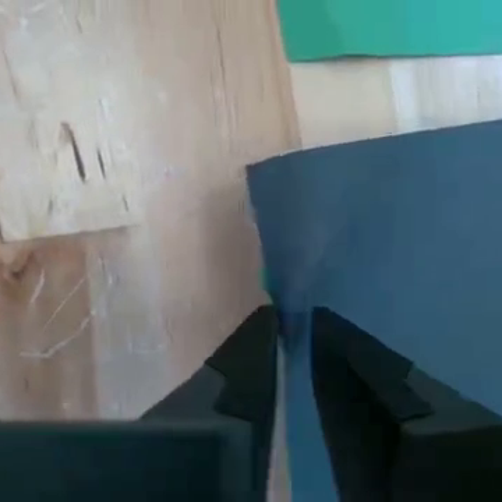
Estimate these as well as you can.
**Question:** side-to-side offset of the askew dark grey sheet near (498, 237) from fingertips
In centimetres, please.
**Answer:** Roughly 7.7 cm right.

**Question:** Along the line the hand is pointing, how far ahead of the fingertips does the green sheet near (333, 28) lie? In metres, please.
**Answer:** Roughly 0.067 m.

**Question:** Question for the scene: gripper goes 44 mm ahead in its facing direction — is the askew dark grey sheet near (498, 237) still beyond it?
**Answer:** yes

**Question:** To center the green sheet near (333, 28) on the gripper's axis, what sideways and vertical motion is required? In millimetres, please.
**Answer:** In the gripper's own frame, pointing the fingers straight at the green sheet near (333, 28) calls for a shift of 15 mm right and 72 mm up.

